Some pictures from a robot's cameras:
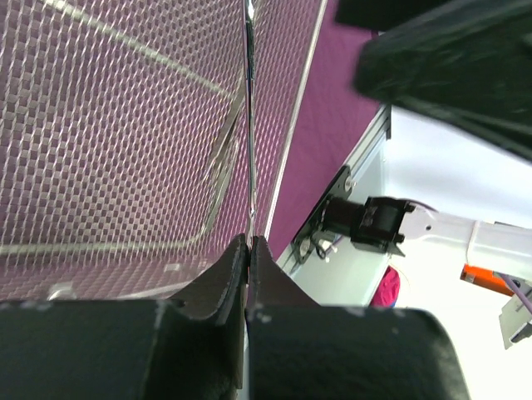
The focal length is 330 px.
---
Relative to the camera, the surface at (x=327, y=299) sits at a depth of 69.2 cm.
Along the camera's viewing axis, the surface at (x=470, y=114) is 8.5 cm out.
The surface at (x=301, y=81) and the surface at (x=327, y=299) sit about 50.8 cm from each other.
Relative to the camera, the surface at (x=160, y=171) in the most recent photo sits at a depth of 28.2 cm.
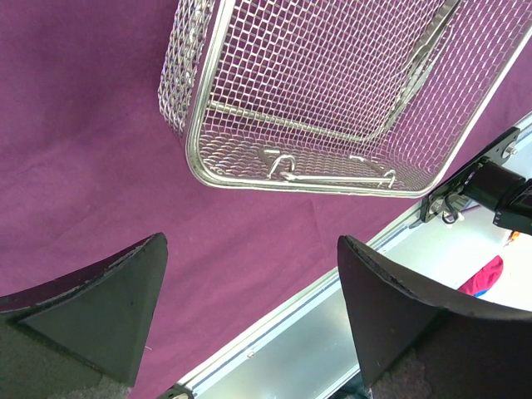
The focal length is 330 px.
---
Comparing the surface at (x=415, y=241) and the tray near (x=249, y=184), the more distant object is the surface at (x=415, y=241).
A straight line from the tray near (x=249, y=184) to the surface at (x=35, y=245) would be 14.1 cm long.
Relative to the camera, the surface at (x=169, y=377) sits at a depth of 36.6 cm.
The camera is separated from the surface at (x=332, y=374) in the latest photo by 71.0 cm.
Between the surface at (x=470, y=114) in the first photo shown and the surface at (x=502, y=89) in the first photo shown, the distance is 0.8 cm.
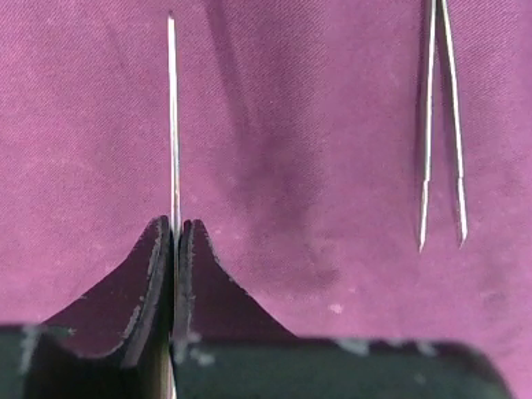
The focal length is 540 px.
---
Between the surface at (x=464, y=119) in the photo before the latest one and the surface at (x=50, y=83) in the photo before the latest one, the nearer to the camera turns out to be the surface at (x=50, y=83) in the photo before the latest one.
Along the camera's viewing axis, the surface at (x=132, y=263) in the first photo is 28.2 cm out.
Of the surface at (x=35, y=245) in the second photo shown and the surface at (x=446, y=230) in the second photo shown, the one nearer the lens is the surface at (x=35, y=245) in the second photo shown.
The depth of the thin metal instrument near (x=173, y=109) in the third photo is 16.1 cm.
